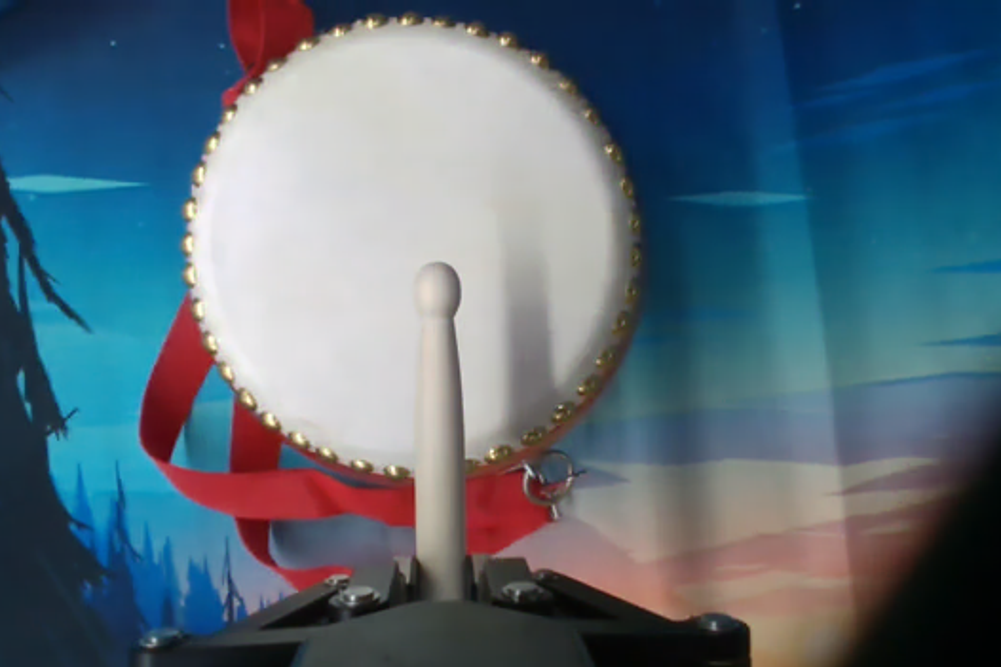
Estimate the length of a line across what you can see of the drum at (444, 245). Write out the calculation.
Actual size ≈ 16.2 cm
Opposite edges: (189, 259), (639, 235)
Size in pixels = √((639 - 189)² + (259 - 235)²) = 451 px
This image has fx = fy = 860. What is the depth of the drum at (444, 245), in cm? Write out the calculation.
Distance = focal length × actual size / size in pixels = 860 × 16.2 / 451 = 30.9 cm
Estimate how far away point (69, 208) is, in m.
0.43
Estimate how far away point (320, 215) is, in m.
0.30
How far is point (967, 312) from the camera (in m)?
0.41
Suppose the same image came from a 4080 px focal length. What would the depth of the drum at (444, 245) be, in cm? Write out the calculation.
Distance = focal length × actual size / size in pixels = 4080 × 16.2 / 451 = 146.6 cm
